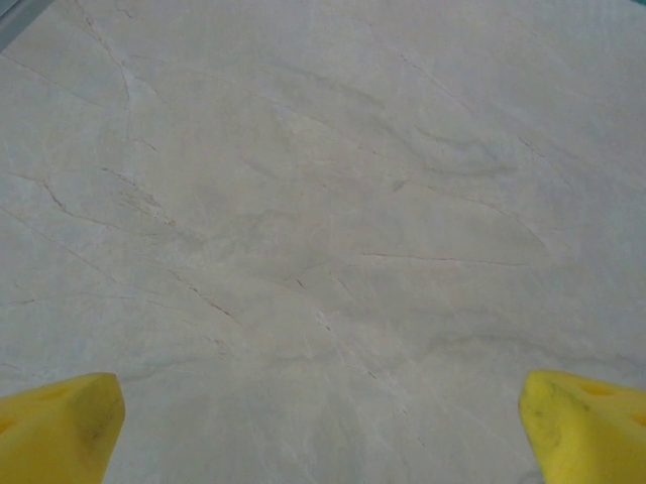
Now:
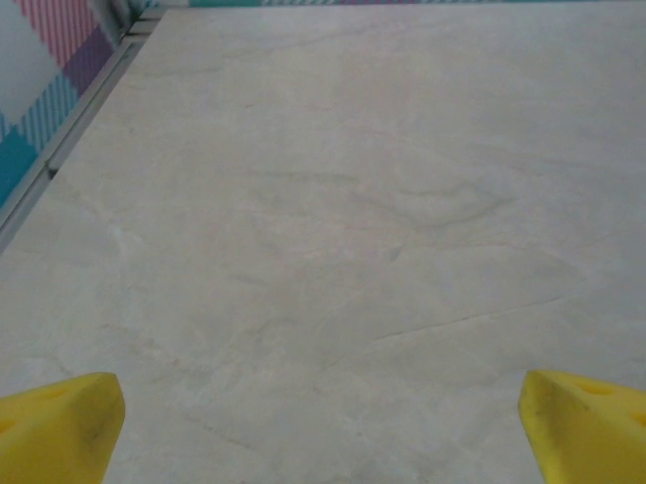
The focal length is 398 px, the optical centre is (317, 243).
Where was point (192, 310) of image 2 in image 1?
[196, 179]
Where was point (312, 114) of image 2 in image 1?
[355, 23]
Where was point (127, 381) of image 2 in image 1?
[120, 227]
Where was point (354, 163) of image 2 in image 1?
[383, 88]
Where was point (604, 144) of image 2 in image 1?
[603, 147]
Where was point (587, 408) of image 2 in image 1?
on the gripper
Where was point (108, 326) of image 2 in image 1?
[107, 170]
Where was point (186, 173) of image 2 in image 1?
[213, 40]
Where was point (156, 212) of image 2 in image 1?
[175, 71]
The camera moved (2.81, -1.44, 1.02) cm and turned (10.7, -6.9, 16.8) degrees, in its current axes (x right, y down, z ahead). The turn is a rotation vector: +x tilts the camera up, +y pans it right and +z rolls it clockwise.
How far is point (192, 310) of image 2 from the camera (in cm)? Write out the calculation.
Match in image 1: (196, 179)
Lens distortion: small
With the camera's turn undone = (196, 179) rotated by (-10.7, 6.9, -16.8) degrees = (245, 283)
Parallax in x = 245 - 192 = 53 px
Pixels from centre = 245 - 317 = -72 px
Depth = (focal length * move right - pixels from centre * move ahead) / parallax = (398 * 2.81 - (-72) * 1.02) / 53 = (1118.38 - (-73.44)) / 53 = 1191.82 / 53 = 22.5 cm
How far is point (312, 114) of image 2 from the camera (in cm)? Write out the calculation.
Match in image 1: (355, 23)
Lens distortion: small
With the camera's turn undone = (355, 23) rotated by (-10.7, 6.9, -16.8) degrees = (348, 102)
Parallax in x = 348 - 312 = 36 px
Pixels from centre = 348 - 317 = 31 px
Depth = (focal length * move right - pixels from centre * move ahead) / parallax = (398 * 2.81 - 31 * 1.02) / 36 = (1118.38 - 31.62) / 36 = 1086.76 / 36 = 30.2 cm
